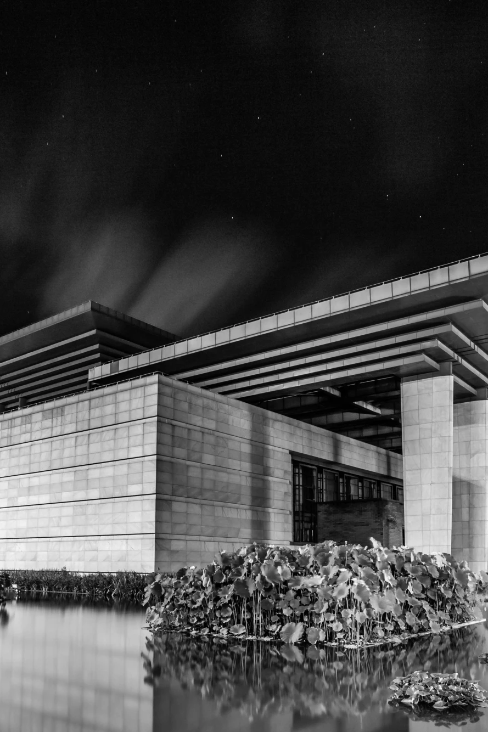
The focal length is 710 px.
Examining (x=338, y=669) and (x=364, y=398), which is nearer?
(x=338, y=669)

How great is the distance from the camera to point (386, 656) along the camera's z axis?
11.8 metres

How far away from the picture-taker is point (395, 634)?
1402 centimetres

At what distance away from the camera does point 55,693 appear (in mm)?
8517

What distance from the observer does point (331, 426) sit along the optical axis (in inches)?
1915

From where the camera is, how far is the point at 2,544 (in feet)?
132

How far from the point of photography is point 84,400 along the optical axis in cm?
3655

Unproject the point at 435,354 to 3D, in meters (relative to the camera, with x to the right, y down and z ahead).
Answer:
(8.68, -0.52, 31.74)

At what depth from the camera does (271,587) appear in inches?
539

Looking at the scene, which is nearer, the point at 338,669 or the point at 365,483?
the point at 338,669

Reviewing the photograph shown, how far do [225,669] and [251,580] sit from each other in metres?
3.47

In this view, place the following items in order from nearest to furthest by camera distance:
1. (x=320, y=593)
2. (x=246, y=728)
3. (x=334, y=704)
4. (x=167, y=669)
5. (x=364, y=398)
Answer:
(x=246, y=728) < (x=334, y=704) < (x=167, y=669) < (x=320, y=593) < (x=364, y=398)

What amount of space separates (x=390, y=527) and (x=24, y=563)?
2230cm

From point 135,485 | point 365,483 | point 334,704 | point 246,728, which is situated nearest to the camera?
point 246,728

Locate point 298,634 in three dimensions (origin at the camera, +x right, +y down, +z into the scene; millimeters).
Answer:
(999, 4850, 12779)

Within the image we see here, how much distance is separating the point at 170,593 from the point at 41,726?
31.8 ft

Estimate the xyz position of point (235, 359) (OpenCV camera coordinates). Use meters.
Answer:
(-0.41, -0.30, 35.62)

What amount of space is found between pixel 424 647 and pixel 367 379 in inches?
950

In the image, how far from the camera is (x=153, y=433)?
32.2 m

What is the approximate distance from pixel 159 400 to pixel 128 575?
7643 millimetres

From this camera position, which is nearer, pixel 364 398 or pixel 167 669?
pixel 167 669

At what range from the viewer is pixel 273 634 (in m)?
13.6

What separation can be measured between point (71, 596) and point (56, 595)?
1129 mm
